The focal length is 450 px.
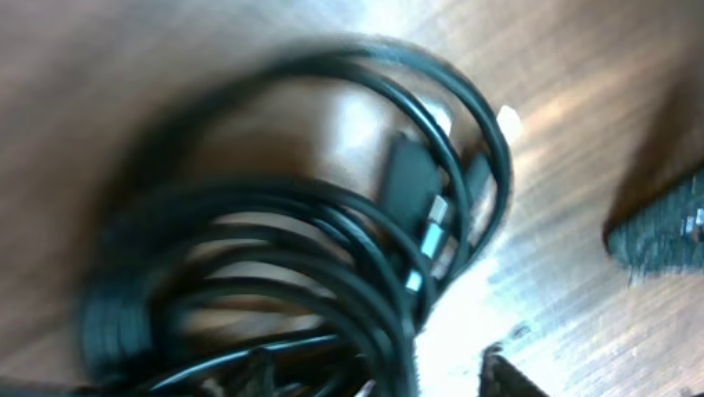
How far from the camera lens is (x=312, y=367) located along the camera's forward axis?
14.6 cm

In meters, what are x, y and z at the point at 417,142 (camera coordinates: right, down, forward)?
(0.020, -0.017, 0.134)

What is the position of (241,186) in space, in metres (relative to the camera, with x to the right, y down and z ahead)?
(-0.029, -0.003, 0.123)

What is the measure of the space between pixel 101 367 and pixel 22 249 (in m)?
0.039

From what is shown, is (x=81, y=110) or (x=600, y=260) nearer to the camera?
(x=81, y=110)

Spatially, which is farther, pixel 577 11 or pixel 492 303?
pixel 492 303

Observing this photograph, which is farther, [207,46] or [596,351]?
[596,351]

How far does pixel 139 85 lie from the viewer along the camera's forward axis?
0.387 feet

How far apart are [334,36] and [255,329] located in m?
0.090

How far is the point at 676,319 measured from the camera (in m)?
0.175

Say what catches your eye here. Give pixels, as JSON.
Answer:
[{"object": "cables", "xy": [312, 235]}]

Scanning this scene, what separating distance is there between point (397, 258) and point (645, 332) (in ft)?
0.388

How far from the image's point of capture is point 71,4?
0.111 m

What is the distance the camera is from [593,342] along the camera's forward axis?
0.170 m

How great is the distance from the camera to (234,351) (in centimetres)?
14.1

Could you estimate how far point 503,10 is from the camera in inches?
5.05

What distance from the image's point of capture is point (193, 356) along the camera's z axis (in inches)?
5.46

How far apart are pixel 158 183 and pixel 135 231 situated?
0.046 ft
